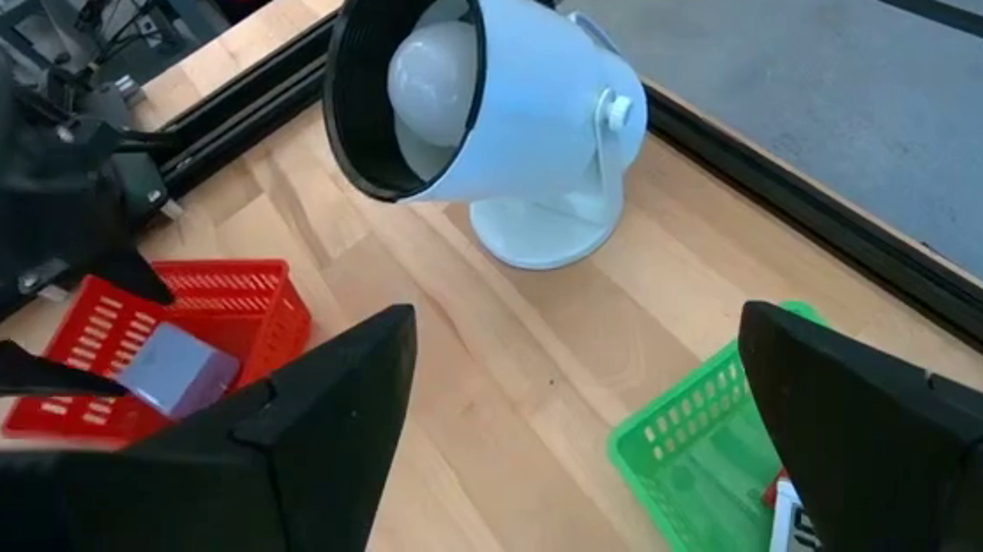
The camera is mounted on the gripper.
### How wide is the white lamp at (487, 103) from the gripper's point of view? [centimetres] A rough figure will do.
10 centimetres

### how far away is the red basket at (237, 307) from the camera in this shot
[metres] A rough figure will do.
0.39 metres

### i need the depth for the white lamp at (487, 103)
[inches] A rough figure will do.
9 inches

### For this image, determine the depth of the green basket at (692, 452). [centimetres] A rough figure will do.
29 centimetres

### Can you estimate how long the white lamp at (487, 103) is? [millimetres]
164 millimetres

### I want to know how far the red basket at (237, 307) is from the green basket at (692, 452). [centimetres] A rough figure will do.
31 centimetres

